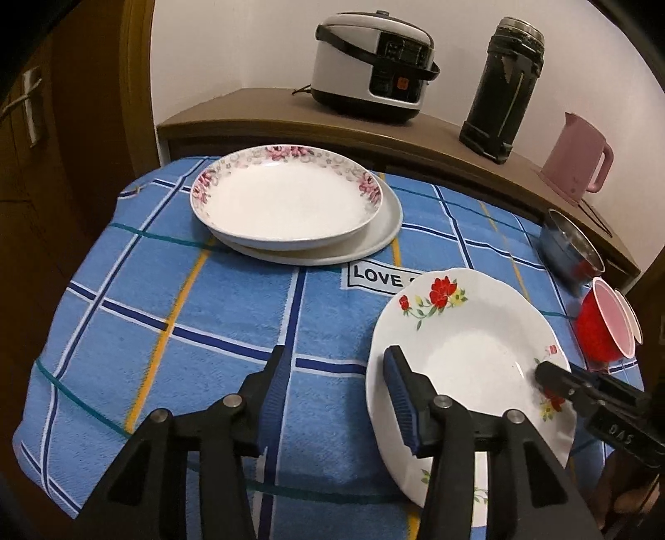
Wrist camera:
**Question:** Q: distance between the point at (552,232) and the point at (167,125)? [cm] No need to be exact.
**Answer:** about 59 centimeters

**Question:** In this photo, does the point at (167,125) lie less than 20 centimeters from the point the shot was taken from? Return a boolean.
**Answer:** false

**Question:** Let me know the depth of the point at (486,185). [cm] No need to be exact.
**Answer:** about 34 centimeters

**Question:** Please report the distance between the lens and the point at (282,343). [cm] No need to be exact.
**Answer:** about 15 centimeters

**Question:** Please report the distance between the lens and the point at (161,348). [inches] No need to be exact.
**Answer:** about 5 inches

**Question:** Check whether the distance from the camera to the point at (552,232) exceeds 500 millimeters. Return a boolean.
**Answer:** false

